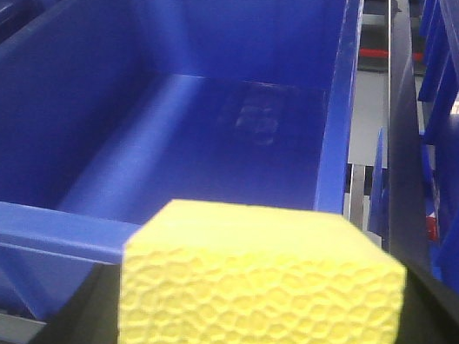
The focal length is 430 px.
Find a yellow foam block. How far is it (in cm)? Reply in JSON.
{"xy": [261, 310], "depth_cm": 7.8}
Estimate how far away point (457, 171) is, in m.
0.419
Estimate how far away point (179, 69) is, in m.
0.713
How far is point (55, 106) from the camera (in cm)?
51.3
